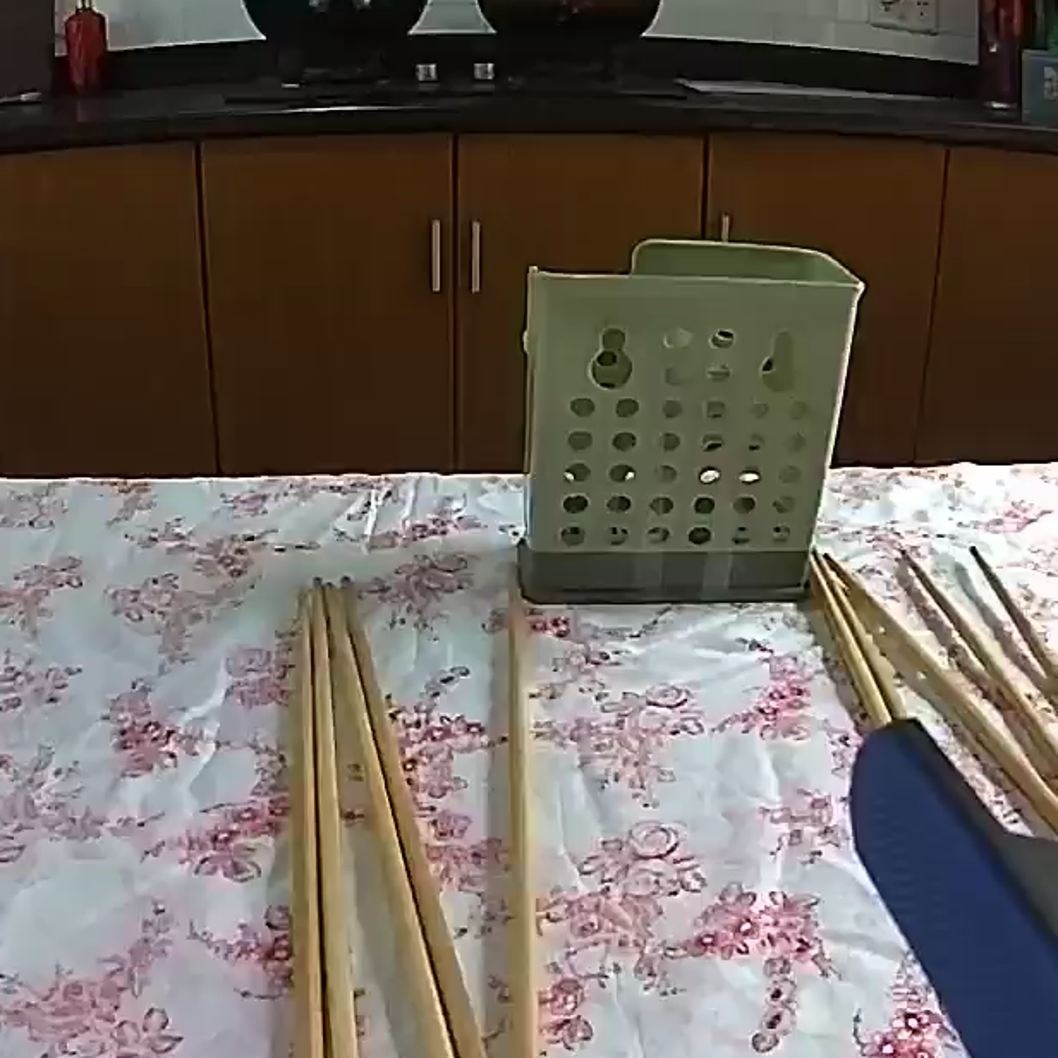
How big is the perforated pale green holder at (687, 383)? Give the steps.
True size ≈ 15.5 cm
Edge pixels: (687, 598), (695, 241)
Size in the image = √((695 - 687)² + (598 - 241)²) = 357 px
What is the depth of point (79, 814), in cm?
31.6
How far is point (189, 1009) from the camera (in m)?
0.245
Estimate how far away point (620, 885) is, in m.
0.289
